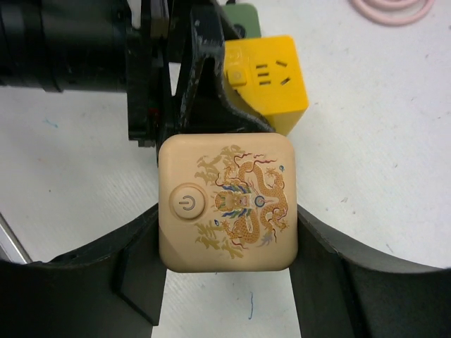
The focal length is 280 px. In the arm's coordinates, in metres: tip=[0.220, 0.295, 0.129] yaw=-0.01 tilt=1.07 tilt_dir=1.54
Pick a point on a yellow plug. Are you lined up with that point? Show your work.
Yellow plug: pixel (262, 68)
Going straight down, the gripper lands at: (228, 206)
Offset right in the image ≈ 0.024 m
Offset up in the image ≈ 0.095 m
Image right, in the arm's axes = (cos(yaw), sin(yaw)) = (cos(-0.01), sin(-0.01)) = (1.000, -0.010)
Image up, in the arm's axes = (-sin(yaw), cos(yaw)) = (0.010, 1.000)
Move = offset right · image right + offset up · image up = 0.024 · (1.000, -0.010) + 0.095 · (0.010, 1.000) = (0.025, 0.095) m
Goal = tip + move = (0.220, 0.295) + (0.025, 0.095) = (0.245, 0.390) m
Distance to move = √(0.025² + 0.095²) = 0.098 m
Lined up (within 0.02 m)? 0.098 ≥ 0.02, so no
